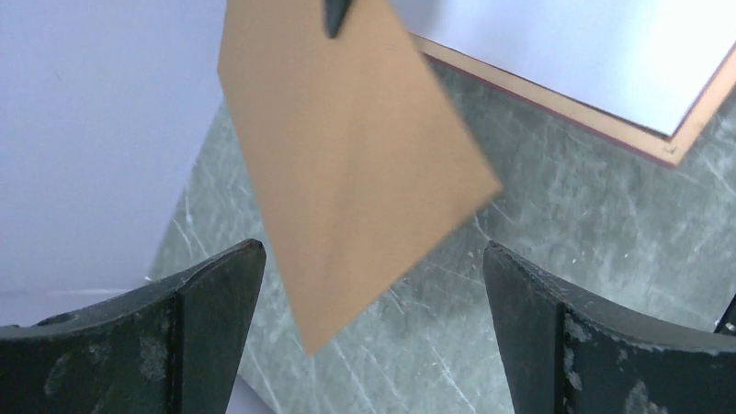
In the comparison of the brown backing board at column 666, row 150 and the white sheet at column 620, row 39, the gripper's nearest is the brown backing board.
